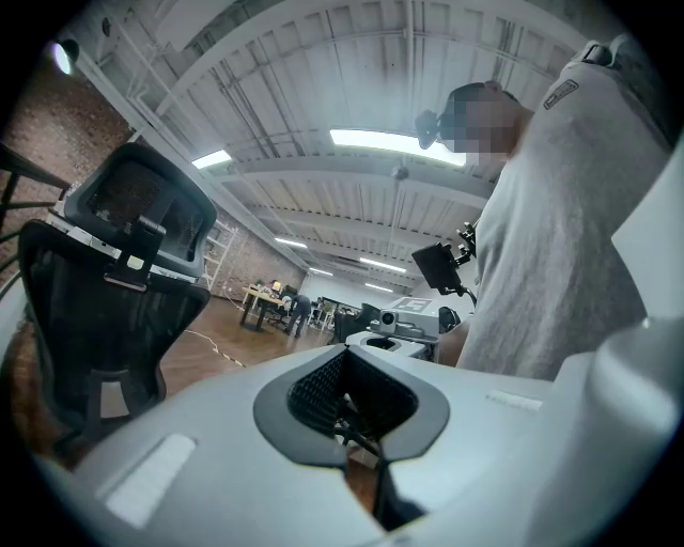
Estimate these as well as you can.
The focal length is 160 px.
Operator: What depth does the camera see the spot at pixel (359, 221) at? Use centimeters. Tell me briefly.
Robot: The camera is 355 cm from the spot at pixel (359, 221).
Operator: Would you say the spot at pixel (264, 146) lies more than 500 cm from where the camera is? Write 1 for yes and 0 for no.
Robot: 0
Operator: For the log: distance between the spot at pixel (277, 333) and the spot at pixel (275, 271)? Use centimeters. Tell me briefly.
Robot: Around 276 cm.
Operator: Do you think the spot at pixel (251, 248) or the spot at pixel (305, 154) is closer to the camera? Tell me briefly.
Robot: The spot at pixel (305, 154) is closer.
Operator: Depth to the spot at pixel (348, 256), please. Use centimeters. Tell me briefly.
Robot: The depth is 510 cm.
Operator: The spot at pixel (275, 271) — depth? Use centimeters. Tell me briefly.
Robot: Roughly 563 cm.
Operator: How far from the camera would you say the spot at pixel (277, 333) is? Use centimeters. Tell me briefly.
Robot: Estimated at 347 cm.
